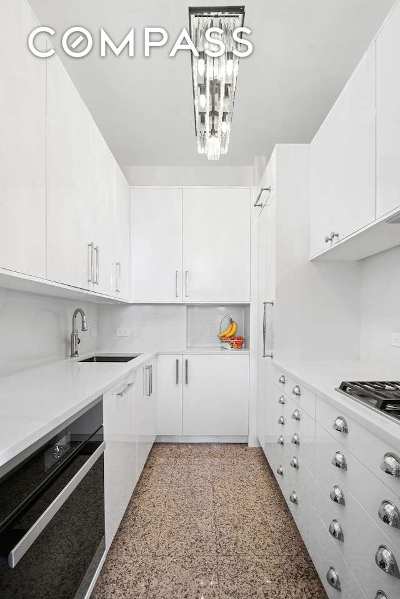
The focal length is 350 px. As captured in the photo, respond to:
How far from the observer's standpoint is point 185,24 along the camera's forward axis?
1912 mm

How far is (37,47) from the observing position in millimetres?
1330

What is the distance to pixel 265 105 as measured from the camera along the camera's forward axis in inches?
102

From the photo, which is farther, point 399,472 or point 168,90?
point 168,90

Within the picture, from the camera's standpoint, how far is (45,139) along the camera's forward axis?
141 centimetres

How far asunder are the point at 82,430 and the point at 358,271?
1975mm

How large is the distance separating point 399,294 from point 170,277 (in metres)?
1.91

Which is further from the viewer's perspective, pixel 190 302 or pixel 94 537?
pixel 190 302

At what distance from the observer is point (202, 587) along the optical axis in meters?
1.48

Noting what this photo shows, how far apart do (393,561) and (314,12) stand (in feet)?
7.52

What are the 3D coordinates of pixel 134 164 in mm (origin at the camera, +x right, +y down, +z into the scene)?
(-662, -1371, 3584)

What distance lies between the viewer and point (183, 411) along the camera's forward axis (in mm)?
3113

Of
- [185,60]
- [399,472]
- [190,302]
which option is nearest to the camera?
[399,472]

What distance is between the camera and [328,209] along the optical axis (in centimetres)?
199

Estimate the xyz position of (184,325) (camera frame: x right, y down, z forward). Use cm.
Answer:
(-15, 25, 343)

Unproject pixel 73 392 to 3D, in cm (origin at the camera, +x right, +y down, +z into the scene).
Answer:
(-49, 36, 137)

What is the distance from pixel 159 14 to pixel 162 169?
71.0 inches

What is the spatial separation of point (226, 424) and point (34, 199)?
247 centimetres

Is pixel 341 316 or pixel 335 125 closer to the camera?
pixel 335 125

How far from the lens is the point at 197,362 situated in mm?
3125

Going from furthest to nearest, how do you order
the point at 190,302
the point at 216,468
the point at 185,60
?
the point at 190,302
the point at 216,468
the point at 185,60

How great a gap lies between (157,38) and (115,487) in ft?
7.82

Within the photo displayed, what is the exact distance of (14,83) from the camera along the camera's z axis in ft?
3.86
